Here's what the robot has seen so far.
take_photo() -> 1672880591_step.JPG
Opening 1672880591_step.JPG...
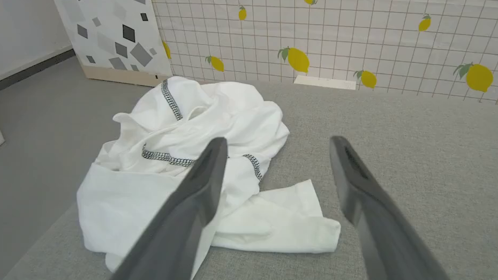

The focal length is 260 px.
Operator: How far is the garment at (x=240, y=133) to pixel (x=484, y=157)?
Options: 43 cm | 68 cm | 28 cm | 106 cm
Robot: 28 cm
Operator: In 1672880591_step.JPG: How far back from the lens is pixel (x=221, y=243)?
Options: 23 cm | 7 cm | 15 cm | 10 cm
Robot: 23 cm
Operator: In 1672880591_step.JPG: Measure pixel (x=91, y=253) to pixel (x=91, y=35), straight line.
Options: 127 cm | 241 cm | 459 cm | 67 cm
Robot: 127 cm
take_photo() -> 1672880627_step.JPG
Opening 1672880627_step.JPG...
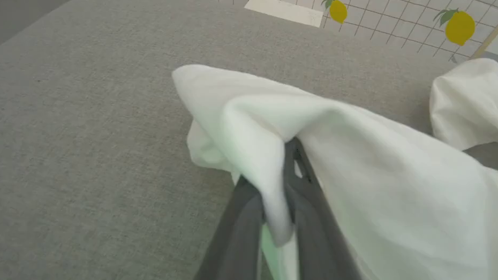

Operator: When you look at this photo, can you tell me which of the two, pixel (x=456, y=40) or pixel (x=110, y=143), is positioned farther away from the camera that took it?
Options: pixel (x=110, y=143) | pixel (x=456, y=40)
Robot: pixel (x=456, y=40)
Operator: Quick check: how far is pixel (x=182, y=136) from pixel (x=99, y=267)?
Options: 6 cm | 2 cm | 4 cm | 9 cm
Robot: 9 cm
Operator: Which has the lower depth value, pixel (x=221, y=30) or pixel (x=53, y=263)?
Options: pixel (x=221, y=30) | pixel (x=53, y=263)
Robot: pixel (x=53, y=263)
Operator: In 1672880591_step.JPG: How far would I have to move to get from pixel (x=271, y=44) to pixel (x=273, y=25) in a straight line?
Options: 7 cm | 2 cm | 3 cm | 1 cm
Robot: 7 cm
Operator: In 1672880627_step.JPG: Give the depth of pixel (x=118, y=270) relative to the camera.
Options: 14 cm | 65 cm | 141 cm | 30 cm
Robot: 14 cm
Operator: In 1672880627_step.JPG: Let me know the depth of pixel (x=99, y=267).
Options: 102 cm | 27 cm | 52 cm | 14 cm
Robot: 14 cm
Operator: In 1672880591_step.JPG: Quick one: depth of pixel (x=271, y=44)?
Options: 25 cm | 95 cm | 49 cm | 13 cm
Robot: 95 cm
